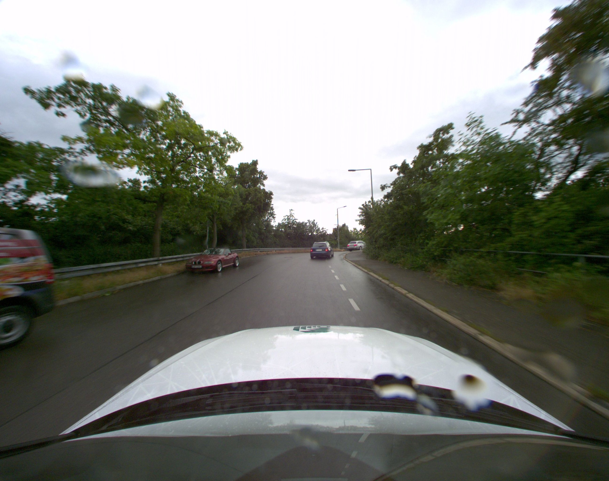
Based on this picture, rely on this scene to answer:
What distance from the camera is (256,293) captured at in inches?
267

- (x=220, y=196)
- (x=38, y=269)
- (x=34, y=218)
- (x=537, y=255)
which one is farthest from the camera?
(x=220, y=196)

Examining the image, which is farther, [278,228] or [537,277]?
[278,228]

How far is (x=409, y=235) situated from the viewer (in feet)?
42.1

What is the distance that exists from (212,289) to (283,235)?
28718 millimetres

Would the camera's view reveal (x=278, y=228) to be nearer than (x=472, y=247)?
No

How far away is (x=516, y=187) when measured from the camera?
258 inches

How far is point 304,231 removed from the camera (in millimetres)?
40052

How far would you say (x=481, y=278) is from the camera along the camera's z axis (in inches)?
258

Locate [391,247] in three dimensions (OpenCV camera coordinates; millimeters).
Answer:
(5411, 565, 14901)

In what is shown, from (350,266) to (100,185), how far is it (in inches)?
452

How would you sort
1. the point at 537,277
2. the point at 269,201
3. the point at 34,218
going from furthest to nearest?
the point at 269,201 > the point at 34,218 > the point at 537,277

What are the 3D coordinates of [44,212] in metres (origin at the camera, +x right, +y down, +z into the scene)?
(-12.76, -1.26, 10.99)

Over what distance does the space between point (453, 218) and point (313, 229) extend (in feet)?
119

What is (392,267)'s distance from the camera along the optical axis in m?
11.2

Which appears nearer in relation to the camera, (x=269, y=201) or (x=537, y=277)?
(x=537, y=277)

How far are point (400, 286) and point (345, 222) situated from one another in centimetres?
4740

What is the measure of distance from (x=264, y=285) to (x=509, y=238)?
710 centimetres

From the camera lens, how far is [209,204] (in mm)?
14726

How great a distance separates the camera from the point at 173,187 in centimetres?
1083

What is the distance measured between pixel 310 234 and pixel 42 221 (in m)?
34.3

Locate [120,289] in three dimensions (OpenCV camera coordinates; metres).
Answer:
(-6.50, 1.72, 7.86)

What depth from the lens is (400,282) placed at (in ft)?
24.2
